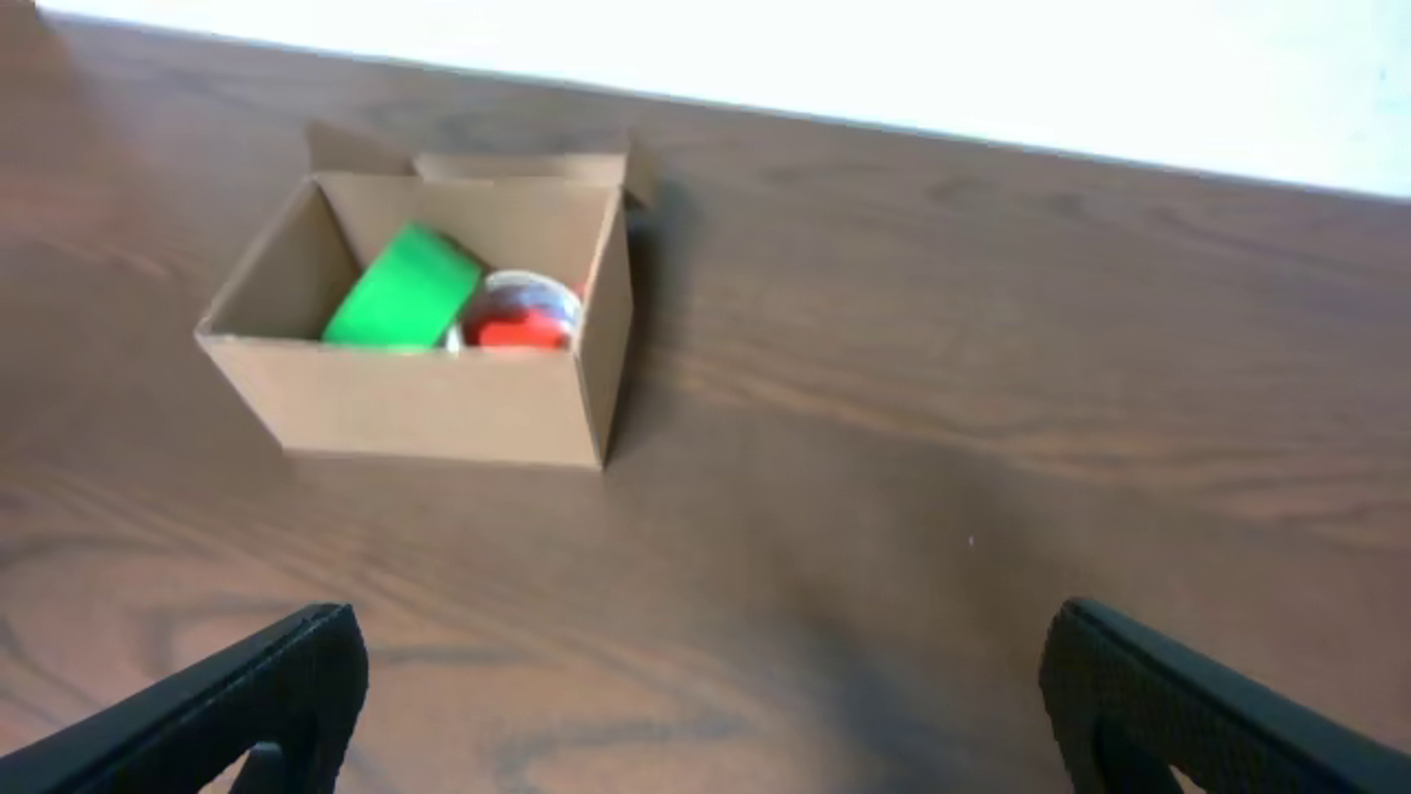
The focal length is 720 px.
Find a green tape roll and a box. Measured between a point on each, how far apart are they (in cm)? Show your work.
Green tape roll: at (408, 296), depth ≈ 40.3 cm
Box: at (477, 404), depth ≈ 36.2 cm
Gap in the image plane ≈ 7.9 cm
Depth gap = 40.3 − 36.2 = 4.1 cm
Distance = √(gap in the image plane² + depth gap²) = √(7.9² + 4.1²) = 8.9 cm
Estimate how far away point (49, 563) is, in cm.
37.7
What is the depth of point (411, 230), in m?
0.423
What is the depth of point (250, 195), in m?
0.587
